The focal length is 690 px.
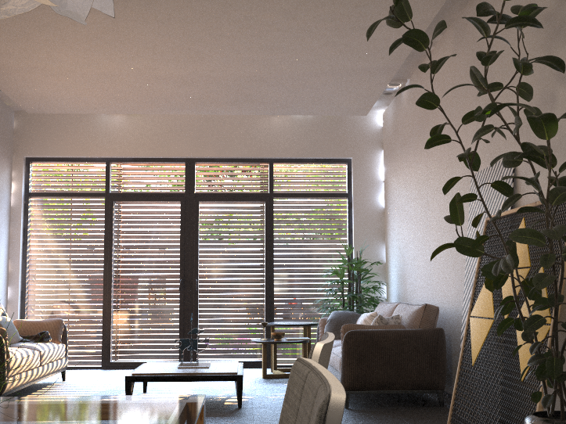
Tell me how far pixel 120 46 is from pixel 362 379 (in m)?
3.90

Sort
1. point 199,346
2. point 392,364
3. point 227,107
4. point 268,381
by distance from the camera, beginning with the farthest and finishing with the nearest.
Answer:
point 227,107 → point 268,381 → point 199,346 → point 392,364

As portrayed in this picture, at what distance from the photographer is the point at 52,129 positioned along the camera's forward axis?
9572 millimetres

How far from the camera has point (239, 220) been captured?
9746 millimetres

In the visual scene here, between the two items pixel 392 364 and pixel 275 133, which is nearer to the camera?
pixel 392 364

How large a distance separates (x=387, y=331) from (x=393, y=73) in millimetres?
2999

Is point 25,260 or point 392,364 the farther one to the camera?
point 25,260

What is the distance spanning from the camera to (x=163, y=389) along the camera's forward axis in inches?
288

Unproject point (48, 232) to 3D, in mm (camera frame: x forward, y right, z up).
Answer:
(9577, -3247, -288)

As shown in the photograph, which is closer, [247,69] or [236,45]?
[236,45]

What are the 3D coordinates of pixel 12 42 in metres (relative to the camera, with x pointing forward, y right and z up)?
(6.65, -2.59, 1.63)

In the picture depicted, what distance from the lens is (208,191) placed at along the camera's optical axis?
977 cm

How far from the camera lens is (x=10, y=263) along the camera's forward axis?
9.33 metres

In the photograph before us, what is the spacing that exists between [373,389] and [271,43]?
11.1 ft

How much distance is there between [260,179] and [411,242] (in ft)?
8.58

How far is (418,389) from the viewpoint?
615 cm

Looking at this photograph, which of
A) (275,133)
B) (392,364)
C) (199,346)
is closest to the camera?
(392,364)

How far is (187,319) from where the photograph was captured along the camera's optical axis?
9469 millimetres

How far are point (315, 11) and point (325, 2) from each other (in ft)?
0.62

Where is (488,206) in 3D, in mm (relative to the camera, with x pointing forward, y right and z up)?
(5468, 1618, 46)

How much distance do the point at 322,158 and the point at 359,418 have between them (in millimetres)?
4870

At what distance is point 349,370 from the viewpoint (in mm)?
6096

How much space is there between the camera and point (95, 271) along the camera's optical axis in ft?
31.3
